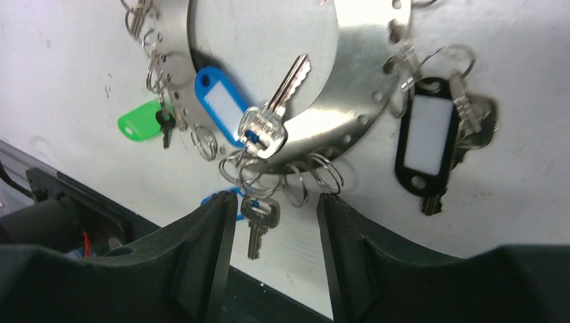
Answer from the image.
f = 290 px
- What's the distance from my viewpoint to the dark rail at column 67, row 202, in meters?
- 0.30m.
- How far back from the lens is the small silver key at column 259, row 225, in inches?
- 7in.
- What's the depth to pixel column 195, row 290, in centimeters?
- 8cm.
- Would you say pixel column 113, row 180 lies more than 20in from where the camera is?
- No.
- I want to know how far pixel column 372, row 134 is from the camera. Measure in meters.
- 0.13m.
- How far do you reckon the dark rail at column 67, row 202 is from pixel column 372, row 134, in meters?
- 0.32m.
